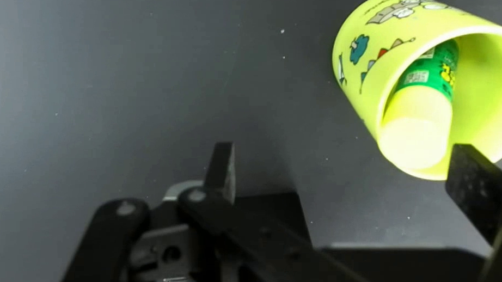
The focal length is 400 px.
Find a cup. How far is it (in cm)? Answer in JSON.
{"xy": [401, 23], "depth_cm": 21.2}
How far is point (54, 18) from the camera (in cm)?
25.3
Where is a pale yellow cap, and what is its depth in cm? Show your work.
Pixel: (415, 127)
Opposite edges: (408, 168), (421, 85)
Size in the image = sqrt((421 - 408)^2 + (168 - 85)^2) = 84 px
Real size: about 4.1 cm
Distance from the camera = focal length * real size / size in the image = 400 * 4.1 / 84 = 19.5 cm
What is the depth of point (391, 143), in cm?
19.5
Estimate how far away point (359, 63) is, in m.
0.229
